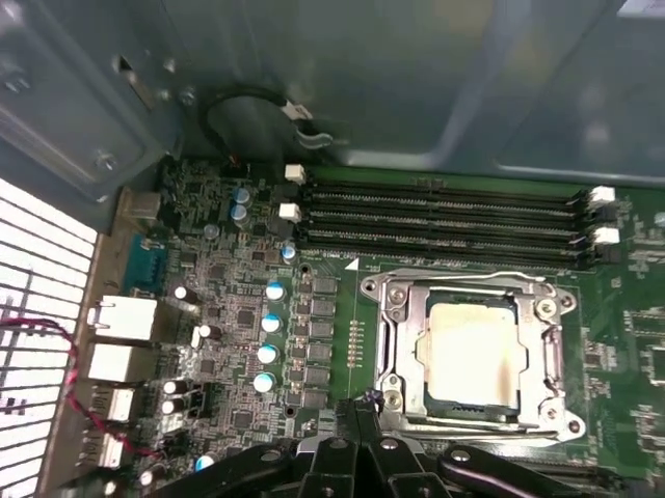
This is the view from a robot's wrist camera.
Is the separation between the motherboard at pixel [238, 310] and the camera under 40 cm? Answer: Yes.
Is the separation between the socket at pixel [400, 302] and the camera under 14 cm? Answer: No.
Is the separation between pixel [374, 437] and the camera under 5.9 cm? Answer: No.
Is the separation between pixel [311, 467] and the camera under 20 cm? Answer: Yes.
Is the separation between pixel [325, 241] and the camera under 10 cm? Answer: No.
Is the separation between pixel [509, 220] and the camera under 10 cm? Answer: No.
